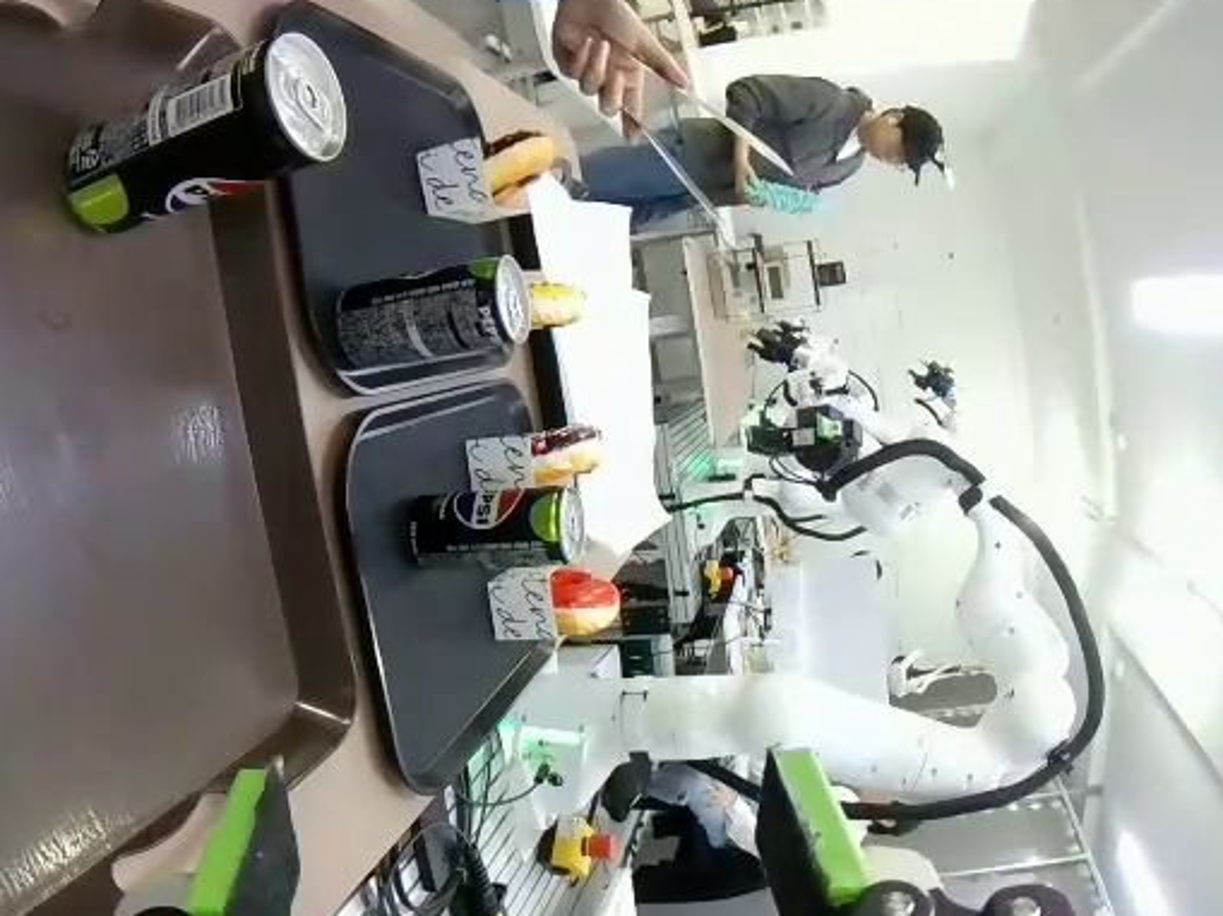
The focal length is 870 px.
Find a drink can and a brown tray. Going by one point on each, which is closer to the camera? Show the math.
Drink can: at (520, 525), depth: about 54.3 cm
Brown tray: at (54, 628), depth: about 30.8 cm
Depths: 30.8 < 54.3
Closer: brown tray
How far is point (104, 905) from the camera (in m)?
0.297
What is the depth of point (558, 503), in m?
0.530
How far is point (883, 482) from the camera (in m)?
1.055
